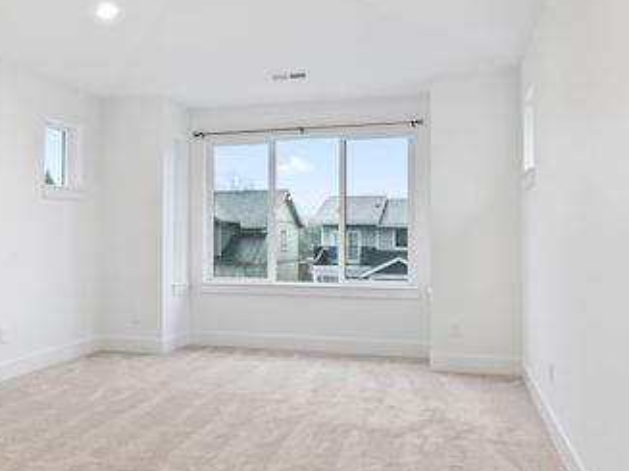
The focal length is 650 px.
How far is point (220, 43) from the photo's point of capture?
446 centimetres

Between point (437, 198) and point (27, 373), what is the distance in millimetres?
3520

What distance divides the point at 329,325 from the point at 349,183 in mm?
1352

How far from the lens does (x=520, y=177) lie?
519 centimetres

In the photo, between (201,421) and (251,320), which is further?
(251,320)

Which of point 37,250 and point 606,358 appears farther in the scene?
point 37,250

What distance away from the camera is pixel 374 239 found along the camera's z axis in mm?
6179

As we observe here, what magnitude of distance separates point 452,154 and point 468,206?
0.44 metres

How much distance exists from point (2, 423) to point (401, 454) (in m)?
2.17

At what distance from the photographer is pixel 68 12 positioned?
151 inches

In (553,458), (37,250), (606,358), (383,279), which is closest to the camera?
(606,358)

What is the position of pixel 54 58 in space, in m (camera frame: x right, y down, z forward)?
(-1.93, -1.32, 4.60)

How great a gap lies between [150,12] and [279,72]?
139cm

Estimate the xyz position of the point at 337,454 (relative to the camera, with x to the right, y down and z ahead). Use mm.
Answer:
(101, 1068, 3188)

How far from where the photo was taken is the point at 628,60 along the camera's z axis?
2.08 metres

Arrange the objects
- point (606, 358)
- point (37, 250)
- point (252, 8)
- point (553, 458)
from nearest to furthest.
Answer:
1. point (606, 358)
2. point (553, 458)
3. point (252, 8)
4. point (37, 250)

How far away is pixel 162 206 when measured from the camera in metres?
5.76

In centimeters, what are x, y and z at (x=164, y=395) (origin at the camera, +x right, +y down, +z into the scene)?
(-101, 107, 423)

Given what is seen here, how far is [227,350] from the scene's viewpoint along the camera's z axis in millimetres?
5970

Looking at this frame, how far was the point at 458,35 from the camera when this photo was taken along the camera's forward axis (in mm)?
4420

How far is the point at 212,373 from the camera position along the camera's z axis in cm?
494

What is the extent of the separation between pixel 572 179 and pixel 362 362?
9.84ft

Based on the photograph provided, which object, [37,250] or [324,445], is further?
[37,250]
